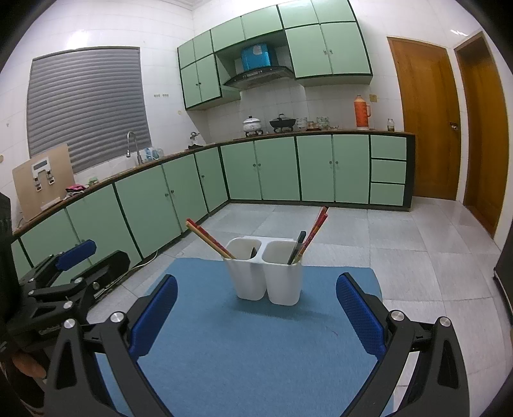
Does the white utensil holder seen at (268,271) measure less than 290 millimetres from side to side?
Yes.
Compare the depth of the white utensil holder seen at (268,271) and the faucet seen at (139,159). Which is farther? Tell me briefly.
Looks like the faucet.
